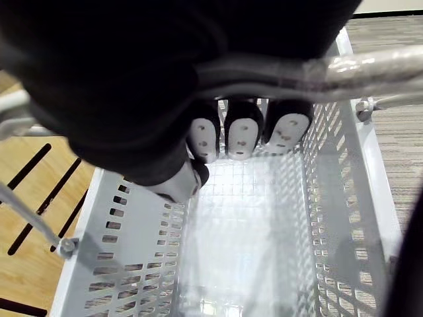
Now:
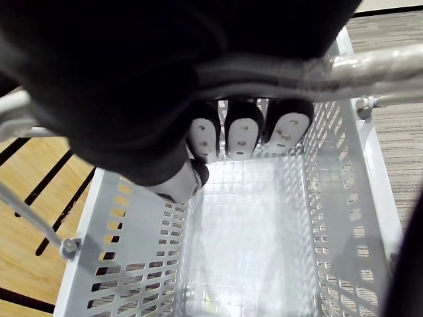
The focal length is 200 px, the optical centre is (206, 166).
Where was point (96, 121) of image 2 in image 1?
on the gripper
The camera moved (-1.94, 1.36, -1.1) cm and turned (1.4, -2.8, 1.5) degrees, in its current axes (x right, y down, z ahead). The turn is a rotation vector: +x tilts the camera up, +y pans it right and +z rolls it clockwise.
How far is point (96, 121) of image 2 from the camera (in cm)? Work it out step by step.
In image 1: it moves with the camera, so can't triangulate
Depth ≈ 5.4 cm
